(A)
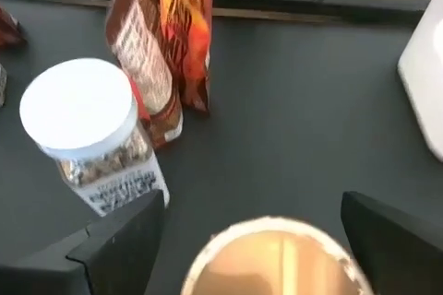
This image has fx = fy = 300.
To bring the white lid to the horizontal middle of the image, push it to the right.
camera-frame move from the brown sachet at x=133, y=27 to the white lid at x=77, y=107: 1.3 centimeters left, 4.6 centimeters down and 3.2 centimeters back
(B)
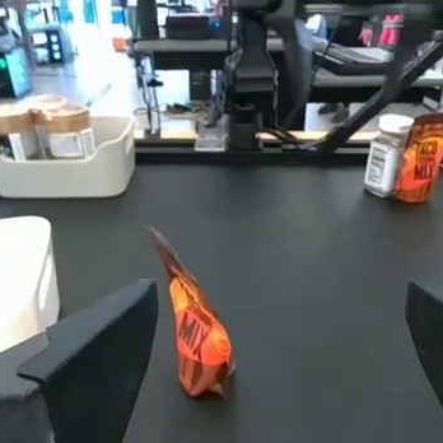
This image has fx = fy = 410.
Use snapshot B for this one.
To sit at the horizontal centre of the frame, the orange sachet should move left.
